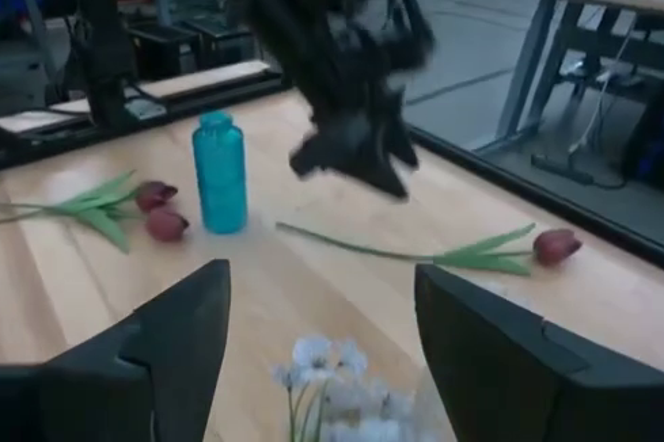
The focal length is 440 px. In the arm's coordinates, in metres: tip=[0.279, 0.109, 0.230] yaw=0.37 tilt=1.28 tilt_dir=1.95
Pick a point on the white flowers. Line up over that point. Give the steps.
White flowers: at (325, 395)
Where the gripper would land: below the image
Gap right in the image: about 0.014 m
Gap up in the image: about 0.106 m
Image right, in the arm's axes = (cos(yaw), sin(yaw)) = (cos(0.37), sin(0.37)) = (0.932, 0.362)
Image up, in the arm's axes = (-sin(yaw), cos(yaw)) = (-0.362, 0.932)
Move = gap right * image right + gap up * image up = 0.014 * (0.932, 0.362) + 0.106 * (-0.362, 0.932) = (-0.025, 0.104) m
New position = tip + move = (0.279, 0.109) + (-0.025, 0.104) = (0.254, 0.213) m
Length of the move = sqrt((-0.025)^2 + 0.104^2) = 0.107 m
Lined up before the move (within 0.02 m)? 0.107 >= 0.02, so no
